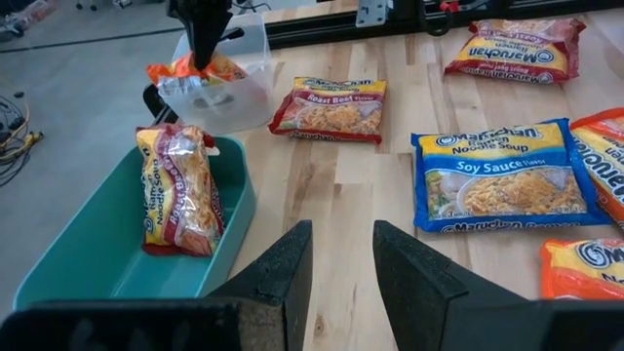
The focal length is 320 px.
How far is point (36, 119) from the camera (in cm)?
243.7
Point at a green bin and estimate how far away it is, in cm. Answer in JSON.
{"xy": [102, 262], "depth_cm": 31.4}
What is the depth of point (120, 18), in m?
3.591
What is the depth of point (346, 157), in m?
0.383
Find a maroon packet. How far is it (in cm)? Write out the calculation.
Pixel: (175, 187)
Endpoints: (176, 124), (183, 252)
Span in the image = sqrt((183 - 176)**2 + (252 - 124)**2) = 128 px
Real span ~ 13.1 cm
Depth = focal length * real span / span in the image = 320 * 13.1 / 128 = 32.8 cm
